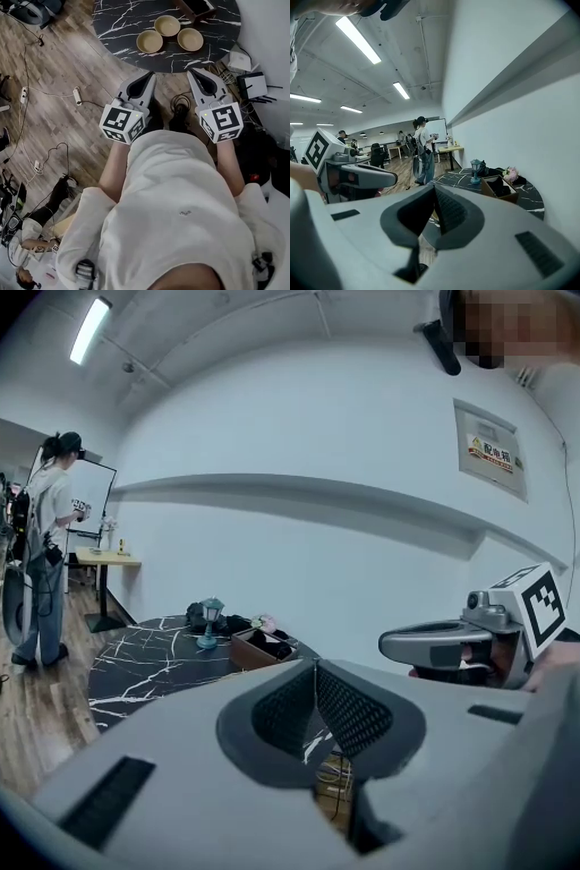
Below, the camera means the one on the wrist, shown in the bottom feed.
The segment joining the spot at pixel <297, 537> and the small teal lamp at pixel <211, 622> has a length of fifty-seven centimetres.
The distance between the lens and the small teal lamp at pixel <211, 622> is fifty-nine centimetres.
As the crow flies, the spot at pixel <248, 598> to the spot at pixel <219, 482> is seventy-eight centimetres.
